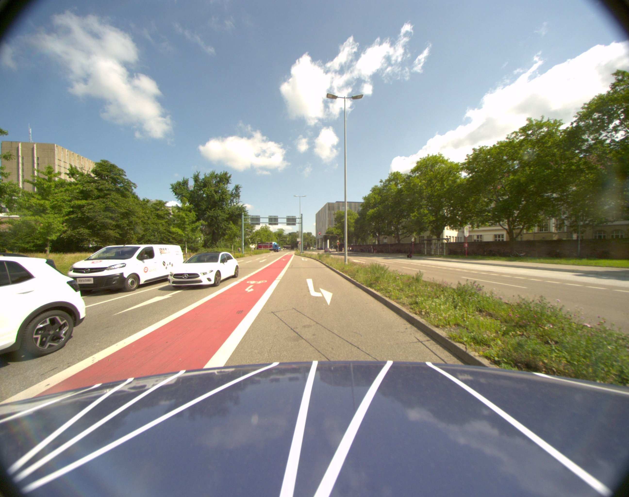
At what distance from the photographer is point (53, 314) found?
3.42m

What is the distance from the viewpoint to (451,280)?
9.88 metres

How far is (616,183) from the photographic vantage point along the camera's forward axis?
1983cm

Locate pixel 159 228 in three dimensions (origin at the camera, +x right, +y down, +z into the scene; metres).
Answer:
(-27.23, -3.91, 38.42)

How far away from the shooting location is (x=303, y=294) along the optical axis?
7.80 meters

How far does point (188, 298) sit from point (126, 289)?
2.74 m

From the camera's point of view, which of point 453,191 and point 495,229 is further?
point 495,229

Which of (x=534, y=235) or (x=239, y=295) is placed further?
(x=534, y=235)

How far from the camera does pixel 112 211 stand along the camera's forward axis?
24.2m

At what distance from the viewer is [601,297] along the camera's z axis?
22.3 feet

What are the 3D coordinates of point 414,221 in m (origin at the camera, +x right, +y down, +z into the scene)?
(16.12, -4.72, 36.01)

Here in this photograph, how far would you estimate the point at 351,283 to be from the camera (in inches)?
360

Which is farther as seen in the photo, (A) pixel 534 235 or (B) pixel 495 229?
(B) pixel 495 229

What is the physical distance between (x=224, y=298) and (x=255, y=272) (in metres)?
8.10

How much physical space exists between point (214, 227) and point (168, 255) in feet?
132

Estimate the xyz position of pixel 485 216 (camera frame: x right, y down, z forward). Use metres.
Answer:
(30.92, -6.28, 40.32)

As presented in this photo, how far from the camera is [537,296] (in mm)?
6588

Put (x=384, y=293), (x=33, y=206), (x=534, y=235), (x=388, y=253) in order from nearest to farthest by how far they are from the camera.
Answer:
(x=384, y=293) < (x=33, y=206) < (x=388, y=253) < (x=534, y=235)

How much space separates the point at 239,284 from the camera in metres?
10.3

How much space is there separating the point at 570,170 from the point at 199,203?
55595 mm

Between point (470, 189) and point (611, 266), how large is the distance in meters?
22.0

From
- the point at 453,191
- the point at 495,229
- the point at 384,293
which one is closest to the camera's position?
the point at 384,293

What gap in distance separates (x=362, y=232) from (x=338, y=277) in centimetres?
4212
